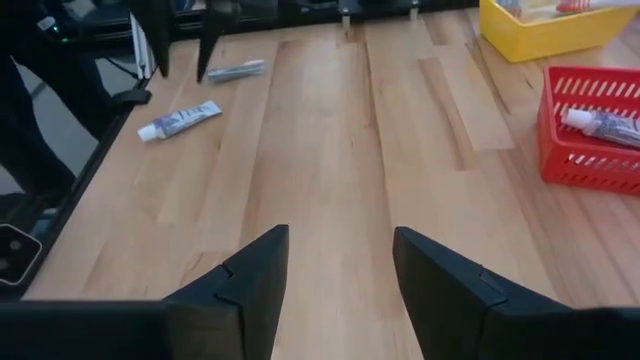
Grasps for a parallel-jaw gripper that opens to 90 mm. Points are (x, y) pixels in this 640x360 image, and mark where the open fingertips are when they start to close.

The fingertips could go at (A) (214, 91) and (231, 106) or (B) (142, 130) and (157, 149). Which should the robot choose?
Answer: B

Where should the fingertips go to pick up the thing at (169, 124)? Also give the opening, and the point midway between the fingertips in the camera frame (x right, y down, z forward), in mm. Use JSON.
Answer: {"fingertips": [[178, 108], [207, 130]], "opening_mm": 72, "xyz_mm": [-158, -80, 411]}

